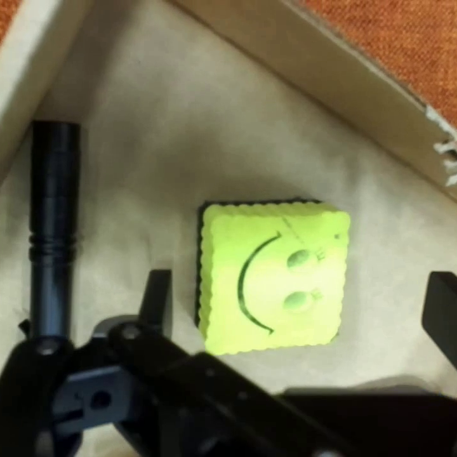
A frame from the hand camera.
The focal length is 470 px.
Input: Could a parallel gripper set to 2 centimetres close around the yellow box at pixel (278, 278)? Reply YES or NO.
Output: NO
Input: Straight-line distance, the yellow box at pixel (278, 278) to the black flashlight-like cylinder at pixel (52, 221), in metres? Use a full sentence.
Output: The straight-line distance between the yellow box at pixel (278, 278) and the black flashlight-like cylinder at pixel (52, 221) is 0.079 metres.
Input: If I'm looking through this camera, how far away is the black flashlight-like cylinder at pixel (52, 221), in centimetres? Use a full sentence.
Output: Seen from the camera, the black flashlight-like cylinder at pixel (52, 221) lies at a depth of 15.4 centimetres.
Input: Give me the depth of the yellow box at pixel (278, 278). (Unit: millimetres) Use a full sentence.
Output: Looking through the camera, the yellow box at pixel (278, 278) is about 162 millimetres away.
